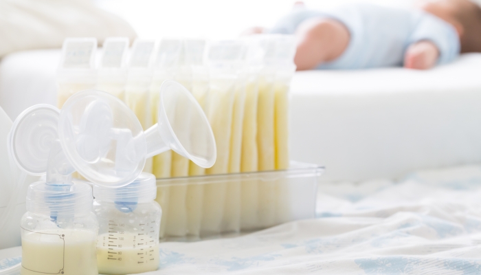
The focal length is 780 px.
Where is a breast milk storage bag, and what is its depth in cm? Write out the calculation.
Location: (76, 67)
Edges: (61, 107), (86, 38)
Apparent span = √((86 - 61)² + (107 - 38)²) = 73 px
Physical span ≈ 7.9 cm
Depth = focal length · physical span / apparent span = 780 · 7.9 / 73 = 84.4 cm
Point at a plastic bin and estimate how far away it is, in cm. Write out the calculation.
Location: (244, 200)
Edges: (163, 215), (317, 188)
Apparent span = √((317 - 163)² + (215 - 188)²) = 156 px
Physical span ≈ 17.7 cm
Depth = focal length · physical span / apparent span = 780 · 17.7 / 156 = 88.5 cm
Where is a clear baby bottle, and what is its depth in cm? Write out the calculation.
Location: (124, 163)
Edges: (117, 273), (165, 80)
Apparent span = √((165 - 117)² + (273 - 80)²) = 199 px
Physical span ≈ 18.1 cm
Depth = focal length · physical span / apparent span = 780 · 18.1 / 199 = 70.9 cm
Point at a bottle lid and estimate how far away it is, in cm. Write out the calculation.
Location: (59, 199)
Edges: (27, 199), (93, 199)
Apparent span = 93 - 27 = 66 px
Physical span ≈ 5.6 cm
Depth = focal length · physical span / apparent span = 780 · 5.6 / 66 = 66.2 cm
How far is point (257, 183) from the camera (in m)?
0.882
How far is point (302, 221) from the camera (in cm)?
89.9
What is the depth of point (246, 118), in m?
0.890
